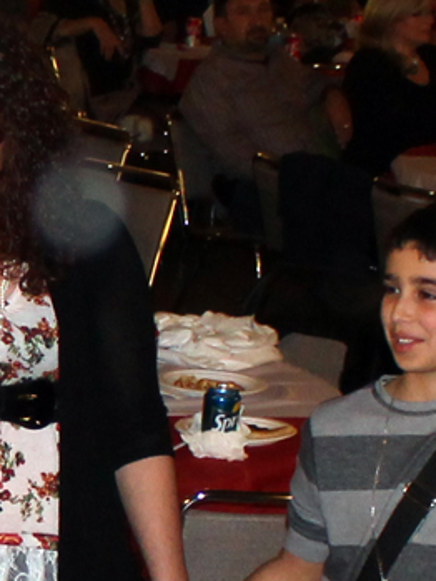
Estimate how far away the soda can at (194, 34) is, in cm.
1057.0
